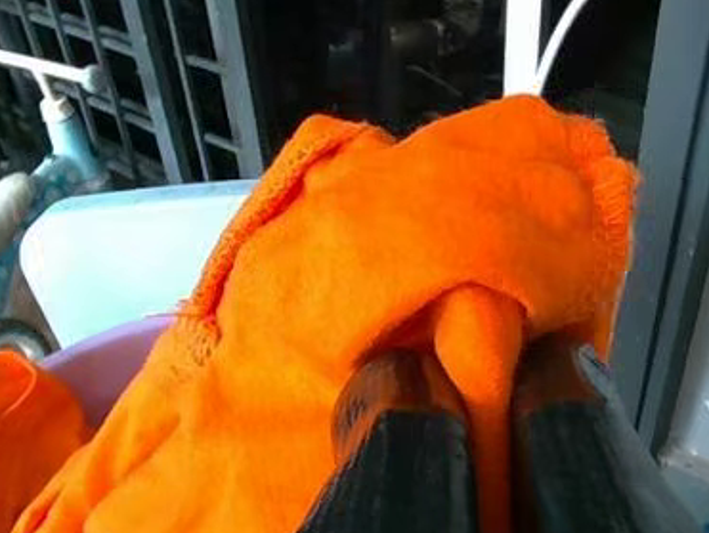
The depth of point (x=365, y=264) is 9.1 centimeters.
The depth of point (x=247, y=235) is 12.6 centimeters.
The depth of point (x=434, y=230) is 8.9 centimeters.
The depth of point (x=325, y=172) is 11.4 centimeters.
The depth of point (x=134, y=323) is 46.1 centimeters.
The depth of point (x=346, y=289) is 9.2 centimeters.
